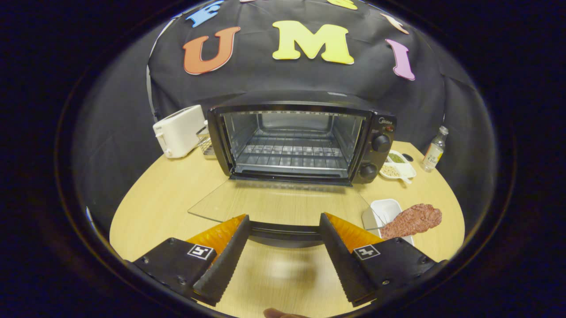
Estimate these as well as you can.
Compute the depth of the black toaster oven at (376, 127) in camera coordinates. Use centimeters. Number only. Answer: 19.9
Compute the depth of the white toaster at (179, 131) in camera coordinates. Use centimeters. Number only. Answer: 37.4
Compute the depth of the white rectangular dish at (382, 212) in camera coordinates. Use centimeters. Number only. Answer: 23.0
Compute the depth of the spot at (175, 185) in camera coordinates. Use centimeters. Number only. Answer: 31.4
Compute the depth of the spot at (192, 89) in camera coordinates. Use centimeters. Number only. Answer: 47.7
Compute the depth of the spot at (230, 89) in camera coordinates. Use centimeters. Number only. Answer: 49.9
